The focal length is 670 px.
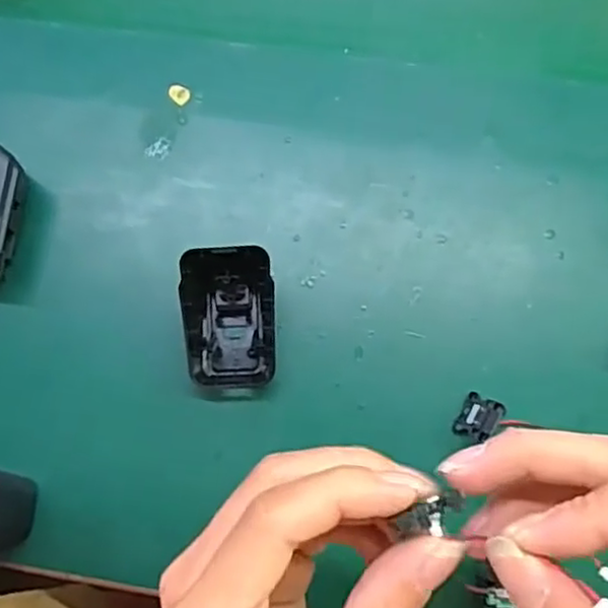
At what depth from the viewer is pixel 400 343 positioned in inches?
13.80

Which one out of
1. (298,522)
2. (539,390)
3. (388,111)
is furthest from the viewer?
(388,111)

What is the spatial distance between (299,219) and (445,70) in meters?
0.125

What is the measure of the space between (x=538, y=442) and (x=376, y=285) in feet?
0.514

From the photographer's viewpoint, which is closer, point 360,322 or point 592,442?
point 592,442

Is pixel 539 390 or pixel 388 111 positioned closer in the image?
pixel 539 390

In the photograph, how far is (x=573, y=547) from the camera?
19.4cm

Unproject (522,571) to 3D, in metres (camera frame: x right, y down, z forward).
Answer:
(0.062, 0.075, 0.200)

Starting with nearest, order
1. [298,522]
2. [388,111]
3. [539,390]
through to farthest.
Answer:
1. [298,522]
2. [539,390]
3. [388,111]

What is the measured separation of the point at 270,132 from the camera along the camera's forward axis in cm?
37.8

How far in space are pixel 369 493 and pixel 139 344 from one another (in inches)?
7.60

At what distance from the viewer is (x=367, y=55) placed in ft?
1.277

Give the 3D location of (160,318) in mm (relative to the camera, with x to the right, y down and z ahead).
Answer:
(-77, 7, 361)

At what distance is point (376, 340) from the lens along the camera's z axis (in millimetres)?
351

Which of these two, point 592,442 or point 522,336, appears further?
point 522,336

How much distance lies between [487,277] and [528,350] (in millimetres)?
42

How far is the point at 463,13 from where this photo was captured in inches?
15.49

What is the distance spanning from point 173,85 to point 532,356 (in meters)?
0.248

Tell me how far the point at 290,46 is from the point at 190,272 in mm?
161

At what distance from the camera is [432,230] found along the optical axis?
0.362m

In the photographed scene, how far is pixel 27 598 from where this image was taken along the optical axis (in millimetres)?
352

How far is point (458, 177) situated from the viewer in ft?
1.206

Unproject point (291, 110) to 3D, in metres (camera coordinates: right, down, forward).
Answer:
(-0.007, -0.112, 0.380)
